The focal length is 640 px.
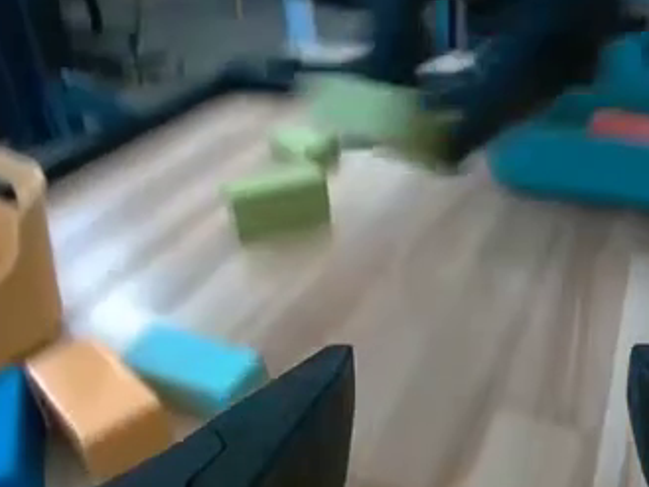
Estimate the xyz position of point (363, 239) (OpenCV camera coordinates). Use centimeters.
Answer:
(2.5, -0.2, 39.5)

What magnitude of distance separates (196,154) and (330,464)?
1.550 feet

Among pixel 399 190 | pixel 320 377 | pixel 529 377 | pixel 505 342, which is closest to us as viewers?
pixel 320 377

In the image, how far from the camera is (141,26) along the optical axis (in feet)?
14.902

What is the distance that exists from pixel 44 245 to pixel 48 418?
0.273ft

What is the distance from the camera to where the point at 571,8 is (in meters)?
0.195

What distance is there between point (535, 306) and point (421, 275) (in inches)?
2.67

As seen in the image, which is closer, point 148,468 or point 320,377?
point 148,468

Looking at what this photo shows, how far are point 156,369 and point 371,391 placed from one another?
3.61 inches

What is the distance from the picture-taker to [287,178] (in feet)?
1.343

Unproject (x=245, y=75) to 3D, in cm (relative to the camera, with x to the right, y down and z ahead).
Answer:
(-7.5, -16.7, 67.0)

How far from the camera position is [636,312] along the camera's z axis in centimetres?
30.0

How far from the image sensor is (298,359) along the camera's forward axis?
30.5 centimetres

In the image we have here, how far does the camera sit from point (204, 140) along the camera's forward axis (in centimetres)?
56.5

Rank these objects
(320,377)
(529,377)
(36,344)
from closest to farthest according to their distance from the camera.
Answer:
1. (320,377)
2. (529,377)
3. (36,344)

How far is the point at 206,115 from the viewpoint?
0.620 meters

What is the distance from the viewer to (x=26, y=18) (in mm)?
1779

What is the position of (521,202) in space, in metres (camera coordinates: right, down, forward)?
(0.131, -0.028, 0.413)

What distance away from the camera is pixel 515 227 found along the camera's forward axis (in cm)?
38.6

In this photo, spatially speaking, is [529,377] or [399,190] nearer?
[529,377]

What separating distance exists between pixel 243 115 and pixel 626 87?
0.336 m

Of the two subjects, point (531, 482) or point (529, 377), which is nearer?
point (531, 482)
